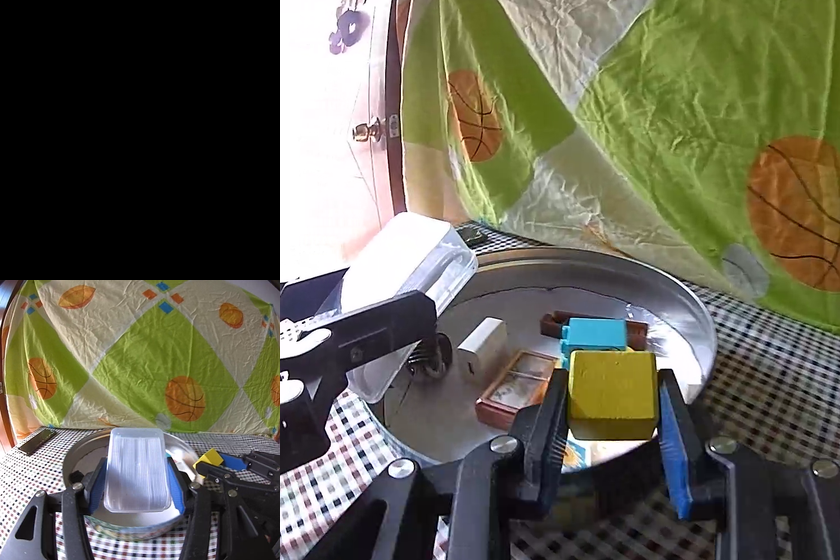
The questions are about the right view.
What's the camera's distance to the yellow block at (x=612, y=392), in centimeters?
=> 10.5 cm.
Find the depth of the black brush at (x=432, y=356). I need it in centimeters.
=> 24.6 cm.
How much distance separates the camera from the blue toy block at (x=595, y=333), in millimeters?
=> 224 mm.
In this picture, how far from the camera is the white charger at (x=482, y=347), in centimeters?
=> 25.9 cm.
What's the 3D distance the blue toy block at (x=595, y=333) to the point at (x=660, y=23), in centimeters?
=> 33.0 cm.
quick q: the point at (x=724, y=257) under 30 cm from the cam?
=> No.
